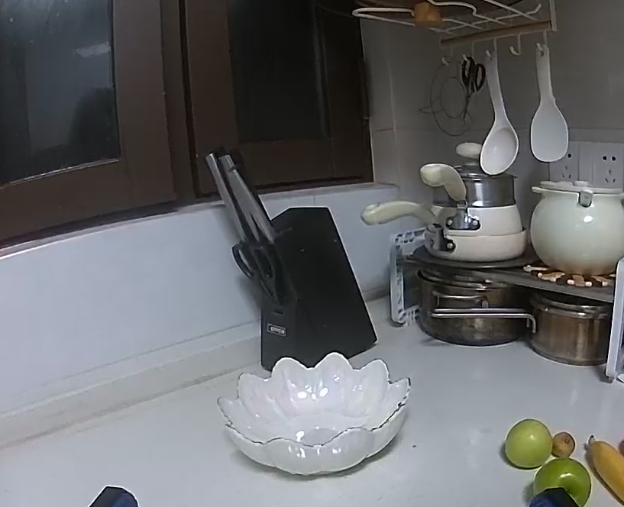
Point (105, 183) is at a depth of 60.8 centimetres.
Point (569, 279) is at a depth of 58.2 centimetres.
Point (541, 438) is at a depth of 37.8 centimetres.
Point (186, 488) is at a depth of 41.0 centimetres.
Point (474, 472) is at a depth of 39.2 centimetres.
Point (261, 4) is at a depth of 75.2 centimetres.
